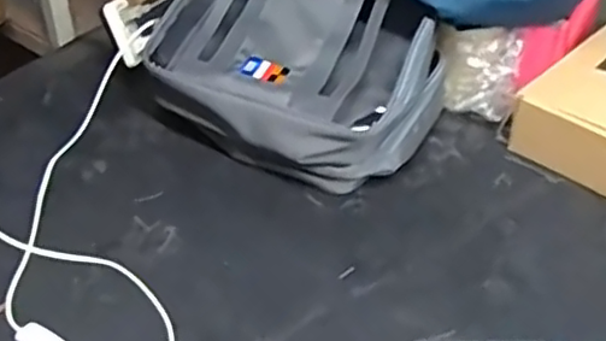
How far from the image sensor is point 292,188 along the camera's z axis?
0.774 m

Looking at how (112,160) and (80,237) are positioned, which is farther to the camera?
(112,160)

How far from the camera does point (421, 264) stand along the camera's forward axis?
0.689m

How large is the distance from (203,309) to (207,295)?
0.017m

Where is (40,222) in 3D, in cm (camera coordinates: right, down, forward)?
(-26.5, 5.3, 70.0)

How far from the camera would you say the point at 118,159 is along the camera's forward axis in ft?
2.660

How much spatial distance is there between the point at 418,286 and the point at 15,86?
568mm

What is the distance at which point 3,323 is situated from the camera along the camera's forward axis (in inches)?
24.40

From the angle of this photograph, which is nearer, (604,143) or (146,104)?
(604,143)

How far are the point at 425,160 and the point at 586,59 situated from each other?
202 mm

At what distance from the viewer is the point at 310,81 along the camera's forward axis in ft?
2.462

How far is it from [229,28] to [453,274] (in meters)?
0.356

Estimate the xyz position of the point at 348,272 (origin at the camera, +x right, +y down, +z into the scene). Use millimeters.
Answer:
(41, 96, 684)

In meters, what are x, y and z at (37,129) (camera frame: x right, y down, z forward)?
(-0.307, -0.048, 0.805)

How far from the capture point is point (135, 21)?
2.730 ft

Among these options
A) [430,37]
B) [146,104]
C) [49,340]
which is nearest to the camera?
[49,340]

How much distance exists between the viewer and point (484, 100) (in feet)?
2.739

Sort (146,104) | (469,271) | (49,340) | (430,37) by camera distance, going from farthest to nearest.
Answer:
(146,104) → (430,37) → (469,271) → (49,340)

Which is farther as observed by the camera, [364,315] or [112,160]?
[112,160]

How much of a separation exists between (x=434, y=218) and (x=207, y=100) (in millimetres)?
256

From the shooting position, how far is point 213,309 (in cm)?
64.8

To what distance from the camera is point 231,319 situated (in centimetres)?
64.1

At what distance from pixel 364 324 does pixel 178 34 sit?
0.389 meters
